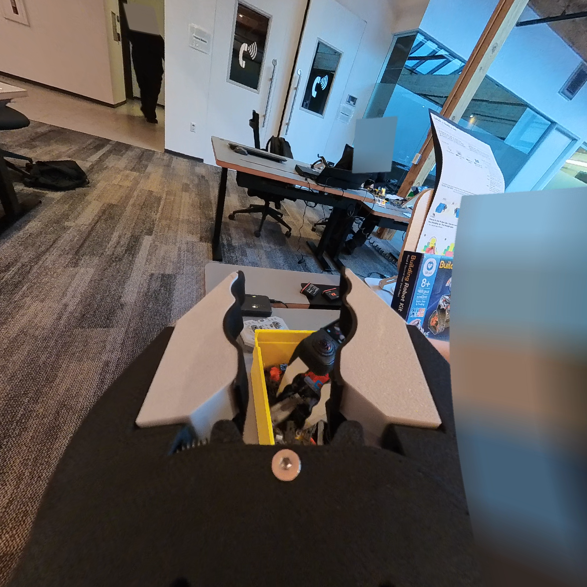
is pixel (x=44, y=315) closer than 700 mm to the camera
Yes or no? No
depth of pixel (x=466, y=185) The distance between the lens and pixel (x=466, y=185) is 654 mm.
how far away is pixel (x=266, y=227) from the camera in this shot The distance between the lens and pixel (x=266, y=227) is 2790 mm.
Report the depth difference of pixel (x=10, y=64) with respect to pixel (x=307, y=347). Seen from the camera, pixel (x=10, y=64) lies further off than pixel (x=307, y=347) by about 4260 mm.
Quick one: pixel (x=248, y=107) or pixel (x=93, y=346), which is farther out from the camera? In this photo, of pixel (x=93, y=346) and pixel (x=248, y=107), the more distant one is pixel (x=248, y=107).
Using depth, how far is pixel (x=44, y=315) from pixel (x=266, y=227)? Pixel (x=266, y=227) lies at a distance from pixel (x=44, y=315) of about 2028 mm.
